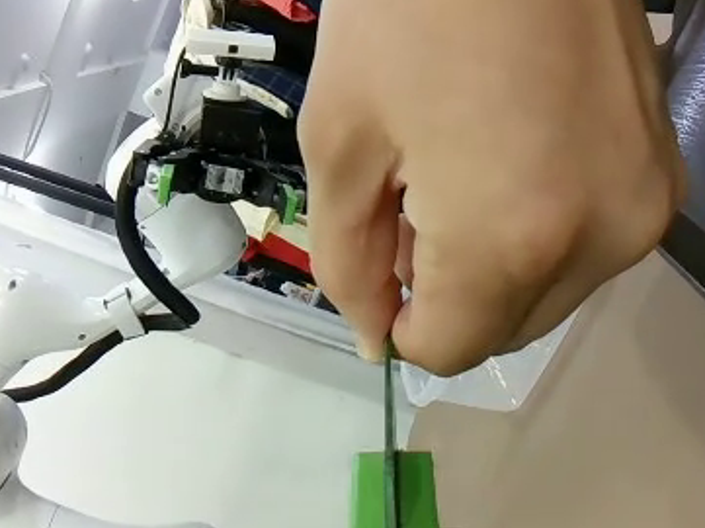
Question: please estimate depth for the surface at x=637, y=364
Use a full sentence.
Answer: The depth of the surface at x=637, y=364 is 484 mm.

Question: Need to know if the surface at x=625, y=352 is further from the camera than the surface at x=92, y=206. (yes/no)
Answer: no

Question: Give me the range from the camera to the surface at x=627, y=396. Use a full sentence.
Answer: Along the camera's viewing axis, the surface at x=627, y=396 is 481 mm out.

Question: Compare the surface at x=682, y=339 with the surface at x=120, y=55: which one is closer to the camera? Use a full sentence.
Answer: Between the surface at x=682, y=339 and the surface at x=120, y=55, the one closer to the camera is the surface at x=682, y=339.

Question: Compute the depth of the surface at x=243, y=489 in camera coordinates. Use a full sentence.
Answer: Looking through the camera, the surface at x=243, y=489 is about 1931 mm away.

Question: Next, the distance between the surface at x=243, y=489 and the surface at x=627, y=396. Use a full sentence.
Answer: The surface at x=243, y=489 and the surface at x=627, y=396 sit about 1634 mm from each other.

